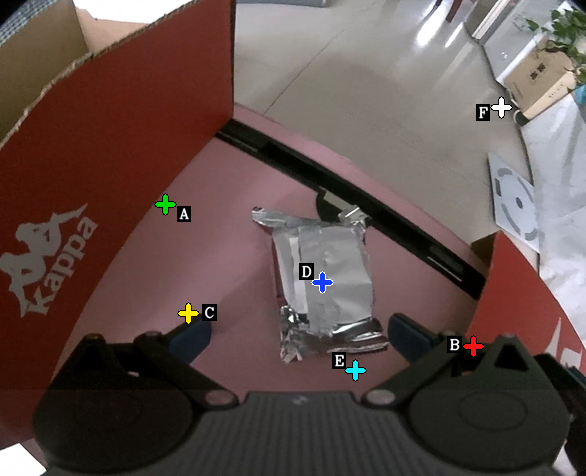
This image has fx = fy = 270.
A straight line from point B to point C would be 14.5cm long.
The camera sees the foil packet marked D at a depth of 13.8cm.
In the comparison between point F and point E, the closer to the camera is point E.
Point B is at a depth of 8.1cm.
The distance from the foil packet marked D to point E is 6.5cm.
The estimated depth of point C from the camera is 14.8cm.
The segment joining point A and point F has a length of 126.0cm.
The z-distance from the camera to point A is 16.4cm.
